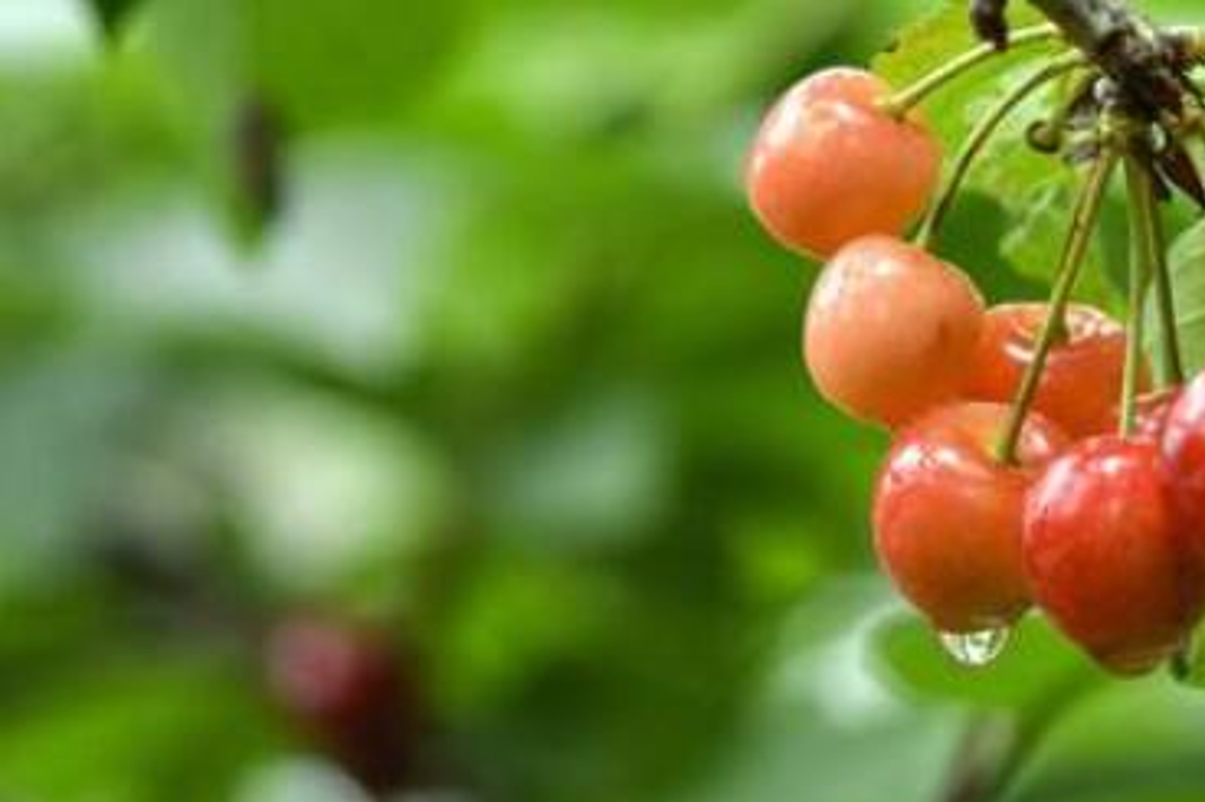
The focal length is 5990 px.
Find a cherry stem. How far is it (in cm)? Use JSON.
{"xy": [1059, 299], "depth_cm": 49.5}
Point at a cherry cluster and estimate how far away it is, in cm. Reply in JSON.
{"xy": [1082, 387], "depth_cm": 51.2}
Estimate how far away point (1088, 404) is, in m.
0.512
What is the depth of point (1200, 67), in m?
0.503
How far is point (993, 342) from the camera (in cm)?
51.3
